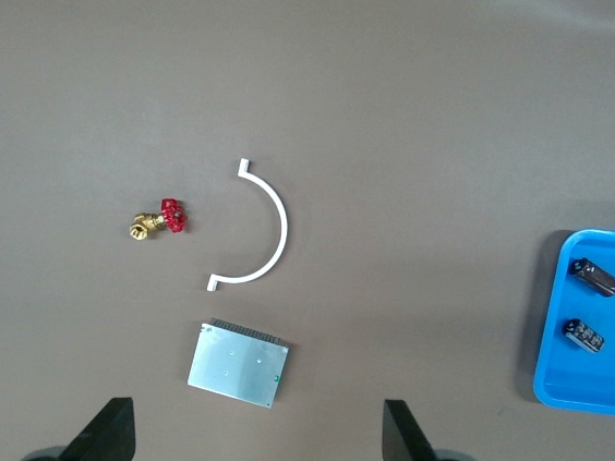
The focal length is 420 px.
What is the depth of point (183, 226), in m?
0.633
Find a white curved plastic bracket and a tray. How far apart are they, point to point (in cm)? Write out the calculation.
White curved plastic bracket: at (214, 279), depth ≈ 61.9 cm
Tray: at (576, 378), depth ≈ 63.2 cm
Gap in the image plane ≈ 56.4 cm
Depth gap = 63.2 − 61.9 = 1.3 cm
Total distance = √(gap in the image plane² + depth gap²) = √(56.4² + 1.3²) = 56.4 cm
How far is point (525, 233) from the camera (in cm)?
61.0
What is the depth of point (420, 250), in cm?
62.1
